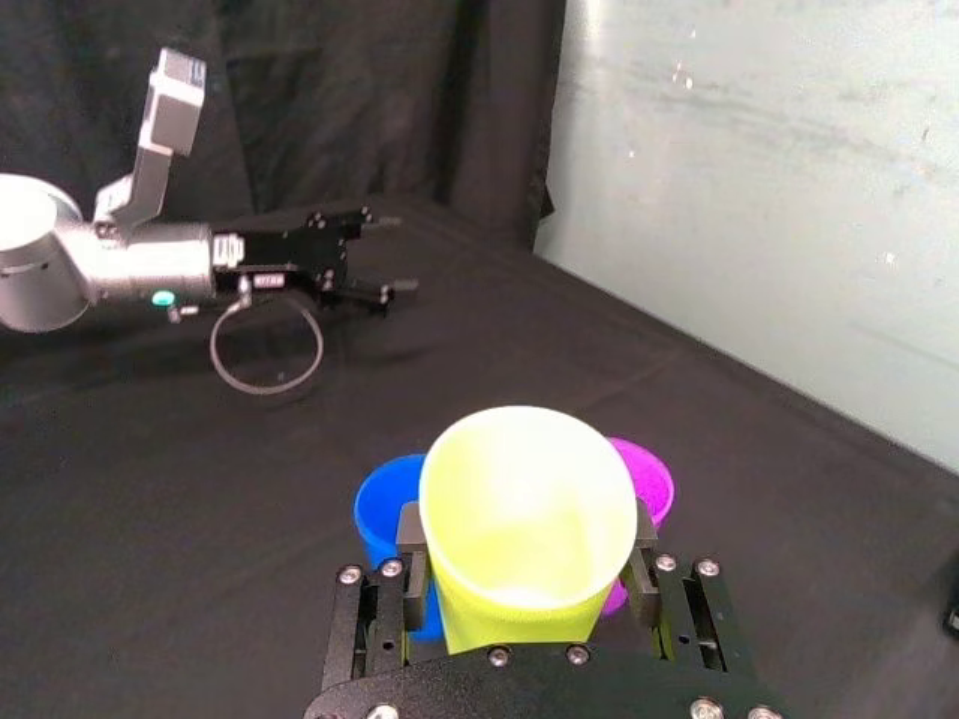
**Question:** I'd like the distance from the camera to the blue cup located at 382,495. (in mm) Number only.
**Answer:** 302

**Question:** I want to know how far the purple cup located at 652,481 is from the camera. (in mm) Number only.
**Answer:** 310

